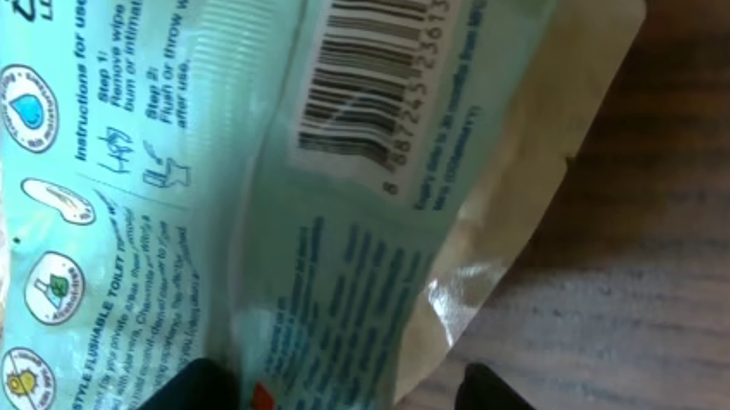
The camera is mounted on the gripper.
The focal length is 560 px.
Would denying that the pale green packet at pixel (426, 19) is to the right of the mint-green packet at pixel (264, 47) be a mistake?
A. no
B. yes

B.

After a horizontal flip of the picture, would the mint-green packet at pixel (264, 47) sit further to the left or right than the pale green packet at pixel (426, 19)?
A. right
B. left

A.

